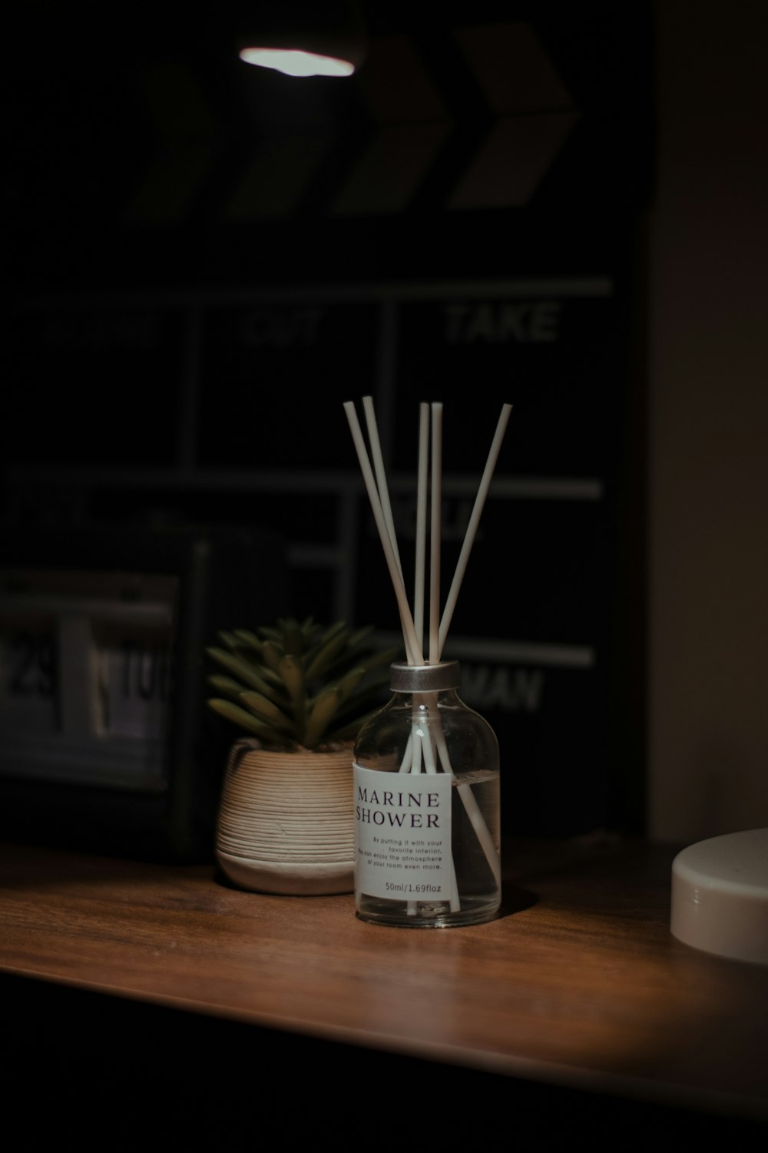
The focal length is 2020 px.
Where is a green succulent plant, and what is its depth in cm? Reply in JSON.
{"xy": [299, 682], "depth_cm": 70.0}
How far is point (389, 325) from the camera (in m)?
0.843
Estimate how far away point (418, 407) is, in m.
0.832
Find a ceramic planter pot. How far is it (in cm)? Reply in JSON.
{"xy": [287, 821], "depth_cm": 68.9}
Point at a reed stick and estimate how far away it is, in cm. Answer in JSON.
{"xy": [434, 533], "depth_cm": 66.8}
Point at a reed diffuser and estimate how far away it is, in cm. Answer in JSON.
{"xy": [422, 729], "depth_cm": 66.4}
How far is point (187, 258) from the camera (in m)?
0.892
